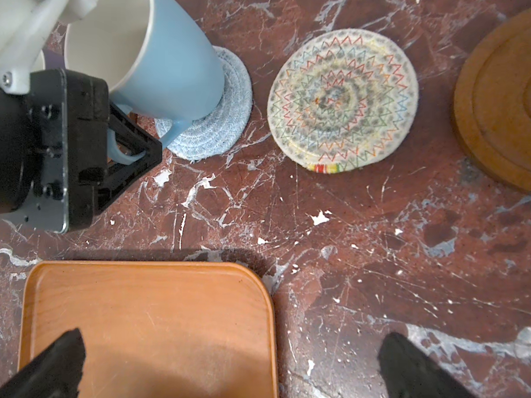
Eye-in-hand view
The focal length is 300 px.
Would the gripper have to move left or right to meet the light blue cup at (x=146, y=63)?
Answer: Left.
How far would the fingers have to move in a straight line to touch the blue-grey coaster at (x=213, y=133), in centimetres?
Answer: 19.9 cm.
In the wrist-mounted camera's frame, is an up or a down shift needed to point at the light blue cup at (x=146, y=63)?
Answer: Up.
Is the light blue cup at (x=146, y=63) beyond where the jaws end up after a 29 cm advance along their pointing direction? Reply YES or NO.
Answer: NO.
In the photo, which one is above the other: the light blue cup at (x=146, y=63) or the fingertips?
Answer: The light blue cup at (x=146, y=63).
